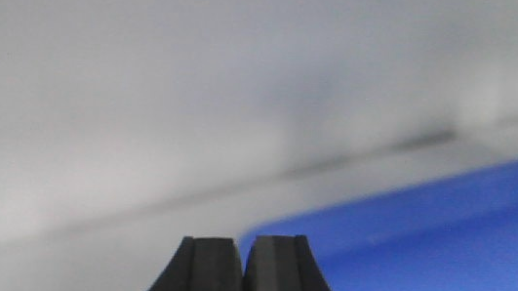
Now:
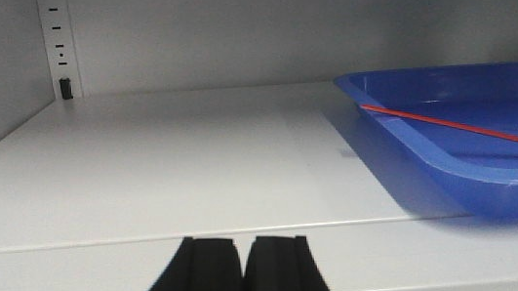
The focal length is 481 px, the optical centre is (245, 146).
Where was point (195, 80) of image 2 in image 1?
[79, 216]
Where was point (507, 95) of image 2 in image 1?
[416, 224]
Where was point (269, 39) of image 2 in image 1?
[159, 159]
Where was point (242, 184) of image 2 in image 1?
out of view
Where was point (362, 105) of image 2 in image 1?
out of view
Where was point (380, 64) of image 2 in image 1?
[284, 164]
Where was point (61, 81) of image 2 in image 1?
out of view
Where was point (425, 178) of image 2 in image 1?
out of view
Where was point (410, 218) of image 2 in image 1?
out of view
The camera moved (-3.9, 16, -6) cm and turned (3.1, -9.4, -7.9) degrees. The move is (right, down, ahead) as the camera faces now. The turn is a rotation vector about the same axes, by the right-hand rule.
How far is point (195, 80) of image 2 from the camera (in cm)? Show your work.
In image 1: (79, 216)
Lens distortion: small
Without the rotation = (79, 216) rotated by (-3.1, 9.4, 7.9) degrees = (153, 222)
Parallax in y = 222 - 80 = 142 px
Pixels from centre = 222 - 146 = 76 px
Depth = (focal length * move down - pixels from centre * move ahead) / parallax = (481 * 16 - 76 * (-6)) / 142 = (7696 - (-456)) / 142 = 8152 / 142 = 57.4 cm
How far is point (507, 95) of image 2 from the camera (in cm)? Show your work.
In image 1: (416, 224)
Lens distortion: small
Without the rotation = (416, 224) rotated by (-3.1, 9.4, 7.9) degrees = (498, 289)
Parallax in y = 289 - 95 = 194 px
Pixels from centre = 289 - 146 = 143 px
Depth = (focal length * move down - pixels from centre * move ahead) / parallax = (481 * 16 - 143 * (-6)) / 194 = (7696 - (-858)) / 194 = 8554 / 194 = 44.1 cm
